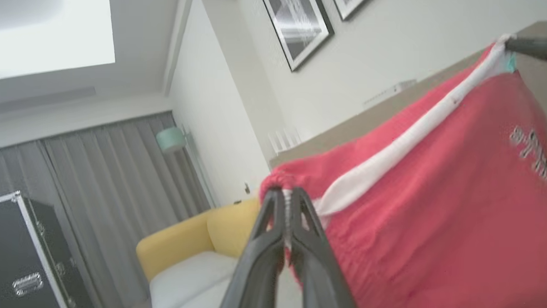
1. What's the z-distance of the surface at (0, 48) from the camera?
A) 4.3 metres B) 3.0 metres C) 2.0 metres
C)
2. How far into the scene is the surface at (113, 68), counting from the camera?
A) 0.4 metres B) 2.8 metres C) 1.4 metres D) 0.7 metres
B)
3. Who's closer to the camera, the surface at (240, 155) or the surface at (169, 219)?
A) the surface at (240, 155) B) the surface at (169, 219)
A)
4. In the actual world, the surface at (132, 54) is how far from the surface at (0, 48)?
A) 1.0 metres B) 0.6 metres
A)
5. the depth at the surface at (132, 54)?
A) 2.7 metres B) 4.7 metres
A)
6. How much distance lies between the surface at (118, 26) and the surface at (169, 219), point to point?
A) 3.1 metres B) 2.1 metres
B)
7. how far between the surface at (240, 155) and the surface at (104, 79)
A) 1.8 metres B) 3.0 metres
A)
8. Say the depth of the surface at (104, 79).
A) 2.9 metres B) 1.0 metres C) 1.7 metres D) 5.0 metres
A)
